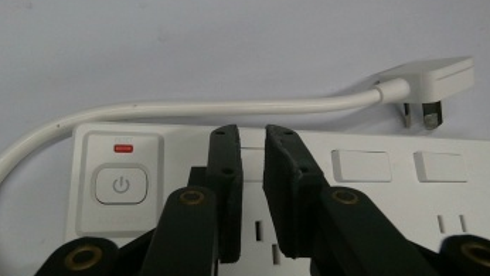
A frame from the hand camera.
Prompt: Is it untrue that the power strip is not left of the power button at (121, 181)? Answer in JSON.
Response: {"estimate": "no"}

Prompt: If I nudge the power button at (121, 181) closer to the power strip, which way does it travel in the photo, left or right? Answer in JSON.
Response: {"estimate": "right"}

